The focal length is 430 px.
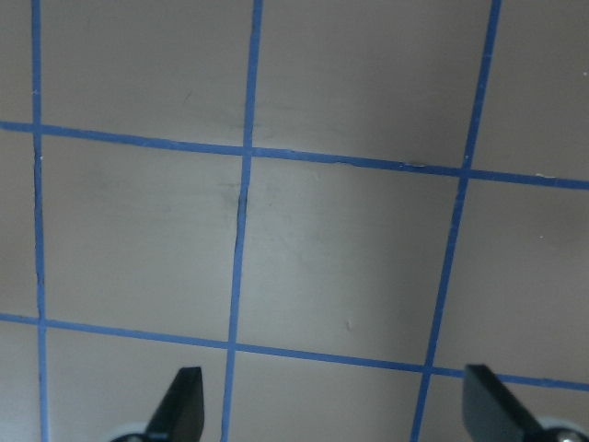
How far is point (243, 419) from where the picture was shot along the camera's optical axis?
543mm

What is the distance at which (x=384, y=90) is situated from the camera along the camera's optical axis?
0.452 meters

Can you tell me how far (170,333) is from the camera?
524 mm

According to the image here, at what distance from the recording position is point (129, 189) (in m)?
0.489

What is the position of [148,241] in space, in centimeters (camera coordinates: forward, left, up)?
(50.1, 17.6, -2.5)

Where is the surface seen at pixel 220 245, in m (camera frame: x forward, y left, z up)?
(0.497, 0.091, -0.029)

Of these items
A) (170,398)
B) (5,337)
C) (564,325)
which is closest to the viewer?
(170,398)

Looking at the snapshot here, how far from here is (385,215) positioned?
0.479 m

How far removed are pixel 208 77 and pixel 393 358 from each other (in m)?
0.388

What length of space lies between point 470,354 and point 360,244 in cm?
19.0

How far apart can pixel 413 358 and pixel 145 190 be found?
37.4 centimetres

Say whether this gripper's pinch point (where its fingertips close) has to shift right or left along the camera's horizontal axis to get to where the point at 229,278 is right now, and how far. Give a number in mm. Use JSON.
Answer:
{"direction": "left", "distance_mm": 93}

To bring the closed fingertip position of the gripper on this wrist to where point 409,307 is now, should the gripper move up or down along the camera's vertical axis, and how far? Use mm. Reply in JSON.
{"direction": "down", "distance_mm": 43}

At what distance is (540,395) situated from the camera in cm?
51.4

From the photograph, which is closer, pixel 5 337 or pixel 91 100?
pixel 91 100

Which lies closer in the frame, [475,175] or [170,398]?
[170,398]

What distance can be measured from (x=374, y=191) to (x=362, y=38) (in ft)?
0.528

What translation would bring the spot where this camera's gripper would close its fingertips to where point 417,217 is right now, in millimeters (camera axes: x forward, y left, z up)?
(317, -122, 61)

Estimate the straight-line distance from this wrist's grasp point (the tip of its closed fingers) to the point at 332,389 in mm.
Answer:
399

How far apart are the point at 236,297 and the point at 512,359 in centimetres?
33.7

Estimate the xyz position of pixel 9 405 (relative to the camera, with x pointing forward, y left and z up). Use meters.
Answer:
(0.558, 0.382, -0.245)

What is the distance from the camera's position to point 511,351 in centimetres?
50.5

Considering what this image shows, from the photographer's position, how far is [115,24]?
452 millimetres

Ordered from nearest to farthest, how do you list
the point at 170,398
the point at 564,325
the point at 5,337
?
the point at 170,398, the point at 564,325, the point at 5,337

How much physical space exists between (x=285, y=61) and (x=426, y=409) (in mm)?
444

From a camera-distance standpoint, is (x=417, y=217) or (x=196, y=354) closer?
(x=417, y=217)

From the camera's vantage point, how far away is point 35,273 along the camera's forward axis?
517mm
